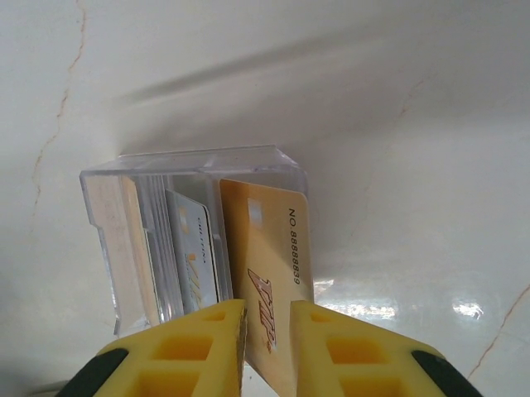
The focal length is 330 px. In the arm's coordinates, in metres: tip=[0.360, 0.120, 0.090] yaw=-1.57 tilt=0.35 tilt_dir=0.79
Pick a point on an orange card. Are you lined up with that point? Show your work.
Orange card: at (269, 248)
Spot straight below the gripper: (281, 285)
Gap right in the picture ≈ -0.005 m
Gap up in the picture ≈ 0.011 m
Picture right, in the arm's axes = (cos(yaw), sin(yaw)) = (cos(-1.57), sin(-1.57)) = (0.001, -1.000)
Picture up, in the arm's axes = (-sin(yaw), cos(yaw)) = (1.000, 0.001)
Move = gap right × picture right + gap up × picture up = -0.005 × (0.001, -1.000) + 0.011 × (1.000, 0.001) = (0.011, 0.005) m
Goal = tip + move = (0.360, 0.120) + (0.011, 0.005) = (0.371, 0.125) m
Length of the move = √(0.011² + 0.005²) = 0.012 m
Lined up (within 0.02 m)? 0.012 < 0.02, so yes
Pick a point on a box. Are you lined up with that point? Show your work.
Box: at (166, 178)
Spot straight below the gripper: (281, 285)
Gap right in the picture ≈ -0.061 m
Gap up in the picture ≈ 0.029 m
Picture right, in the arm's axes = (cos(yaw), sin(yaw)) = (cos(-1.57), sin(-1.57)) = (0.001, -1.000)
Picture up, in the arm's axes = (-sin(yaw), cos(yaw)) = (1.000, 0.001)
Move = gap right × picture right + gap up × picture up = -0.061 × (0.001, -1.000) + 0.029 × (1.000, 0.001) = (0.029, 0.061) m
Goal = tip + move = (0.360, 0.120) + (0.029, 0.061) = (0.389, 0.181) m
Length of the move = √(0.029² + 0.061²) = 0.068 m
Lined up (within 0.02 m)? 0.068 ≥ 0.02, so no
